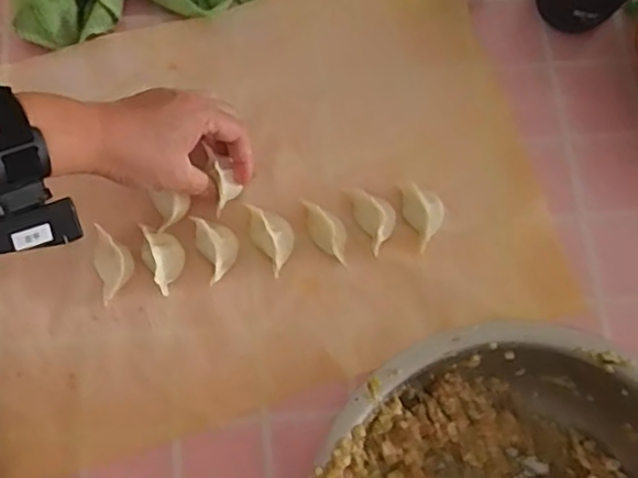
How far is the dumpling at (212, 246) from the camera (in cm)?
51.3
